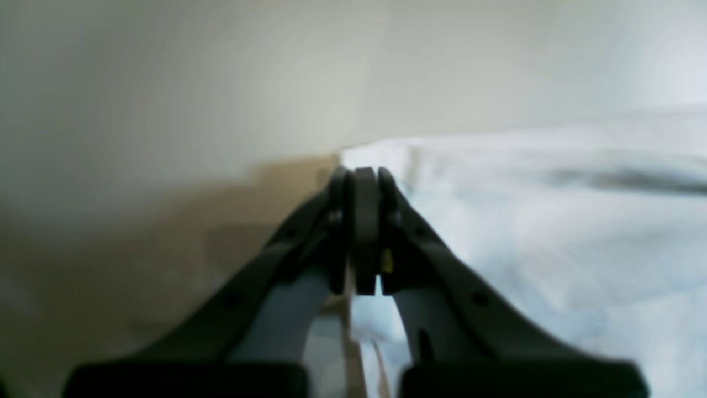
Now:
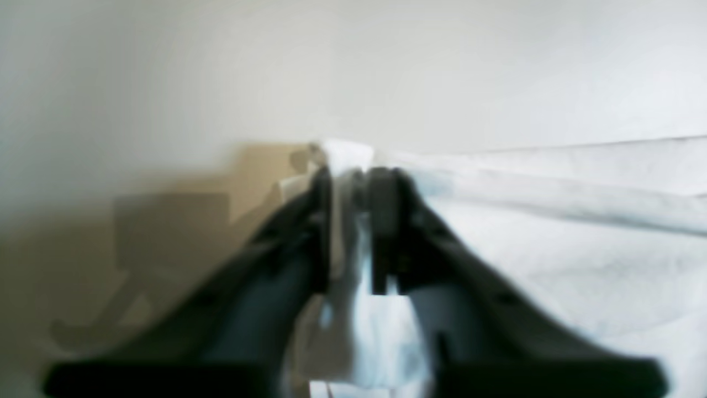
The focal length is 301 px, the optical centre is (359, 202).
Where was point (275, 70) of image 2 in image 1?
[318, 73]
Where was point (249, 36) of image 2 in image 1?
[296, 48]
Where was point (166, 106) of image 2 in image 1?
[235, 110]
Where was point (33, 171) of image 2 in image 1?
[141, 167]
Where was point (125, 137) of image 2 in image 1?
[206, 137]
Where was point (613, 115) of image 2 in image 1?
[639, 80]
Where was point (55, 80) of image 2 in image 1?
[157, 97]
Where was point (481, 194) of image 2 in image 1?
[507, 165]
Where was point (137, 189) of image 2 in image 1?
[214, 178]
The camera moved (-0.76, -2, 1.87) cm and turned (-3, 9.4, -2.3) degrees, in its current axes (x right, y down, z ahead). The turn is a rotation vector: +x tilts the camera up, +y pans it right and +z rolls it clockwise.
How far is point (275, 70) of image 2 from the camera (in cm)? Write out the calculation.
Same point in image 1: (318, 73)
Lens distortion: small
With the camera's turn undone = (318, 73) rotated by (3, -9.4, 2.3) degrees = (270, 46)
Shift in y = 46 - 70 = -24 px
Pixels from centre = 46 - 202 = -156 px
Depth = (focal length × move down - pixels from centre × move ahead) / shift = (301 × (-2) - (-156) × 1.87) / (-24) = (-602 - (-291.72)) / (-24) = -310.28 / (-24) = 12.9 cm
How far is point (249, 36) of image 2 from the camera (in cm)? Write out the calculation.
Same point in image 1: (296, 48)
Lens distortion: small
With the camera's turn undone = (296, 48) rotated by (3, -9.4, 2.3) degrees = (247, 16)
Shift in y = 16 - 36 = -20 px
Pixels from centre = 16 - 202 = -186 px
Depth = (focal length × move down - pixels from centre × move ahead) / shift = (301 × (-2) - (-186) × 1.87) / (-20) = (-602 - (-347.82)) / (-20) = -254.18 / (-20) = 12.7 cm
